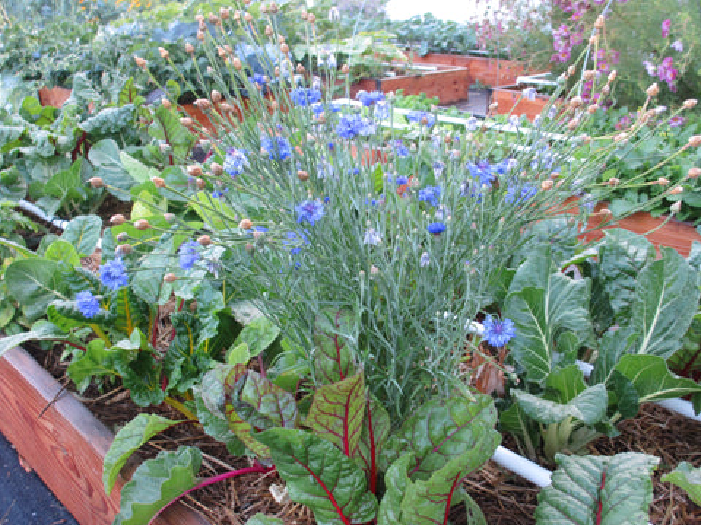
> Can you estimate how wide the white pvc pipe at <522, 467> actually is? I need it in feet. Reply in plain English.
The real width of the white pvc pipe at <522, 467> is roughly 0.1ft.
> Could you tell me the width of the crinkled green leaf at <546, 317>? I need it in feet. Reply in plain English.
To fit around the crinkled green leaf at <546, 317>, the fingers should spread 0.5ft.
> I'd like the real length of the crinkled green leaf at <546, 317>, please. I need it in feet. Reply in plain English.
The real-world length of the crinkled green leaf at <546, 317> comes to approximately 0.7ft.
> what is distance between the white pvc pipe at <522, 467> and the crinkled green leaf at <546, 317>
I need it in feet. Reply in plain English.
In the real scene, the white pvc pipe at <522, 467> and the crinkled green leaf at <546, 317> are separated by 0.9ft, point to point.
